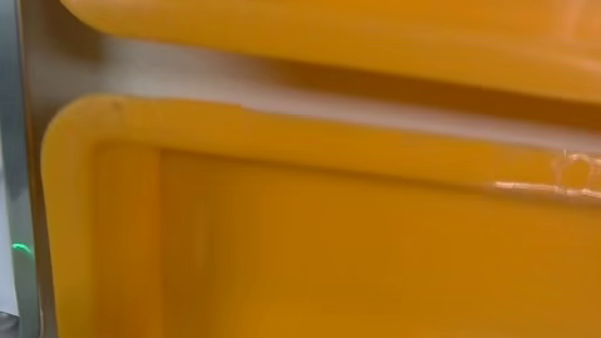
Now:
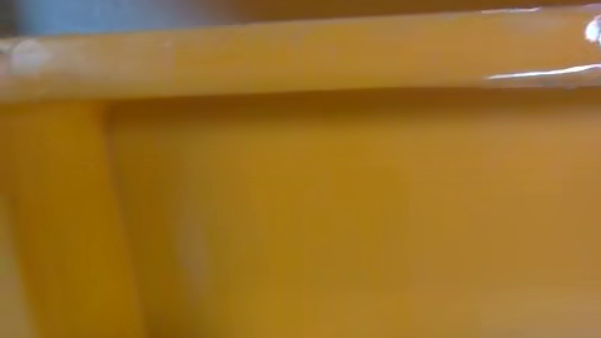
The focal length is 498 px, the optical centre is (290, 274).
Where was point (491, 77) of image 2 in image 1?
[479, 183]
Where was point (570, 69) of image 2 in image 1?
[536, 185]
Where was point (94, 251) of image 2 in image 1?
[137, 251]
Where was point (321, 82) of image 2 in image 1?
[355, 165]
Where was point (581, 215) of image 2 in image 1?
[535, 278]
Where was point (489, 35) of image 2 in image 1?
[482, 154]
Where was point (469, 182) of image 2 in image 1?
[451, 239]
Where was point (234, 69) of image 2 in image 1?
[292, 145]
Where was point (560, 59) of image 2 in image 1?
[529, 179]
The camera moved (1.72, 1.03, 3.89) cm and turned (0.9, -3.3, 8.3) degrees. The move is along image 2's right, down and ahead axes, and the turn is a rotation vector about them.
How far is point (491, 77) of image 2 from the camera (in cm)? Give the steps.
Match in image 1: (479, 183)
Lens distortion: small
With the camera's turn undone = (479, 183) rotated by (-0.9, 3.3, -8.3) degrees = (497, 160)
Disparity in y = 160 - 77 = 83 px
Pixels from centre = 160 - 274 = -114 px
Depth = (focal length · move down - pixels from centre · move ahead) / disparity = (498 · 1.03 - (-114) · 3.89) / 83 = (512.94 - (-443.46)) / 83 = 956.4 / 83 = 11.5 cm
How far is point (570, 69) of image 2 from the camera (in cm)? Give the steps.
Match in image 1: (536, 185)
Lens distortion: small
With the camera's turn undone = (536, 185) rotated by (-0.9, 3.3, -8.3) degrees = (556, 153)
Disparity in y = 153 - 69 = 84 px
Pixels from centre = 153 - 274 = -121 px
Depth = (focal length · move down - pixels from centre · move ahead) / disparity = (498 · 1.03 - (-121) · 3.89) / 84 = (512.94 - (-470.69)) / 84 = 983.63 / 84 = 11.7 cm
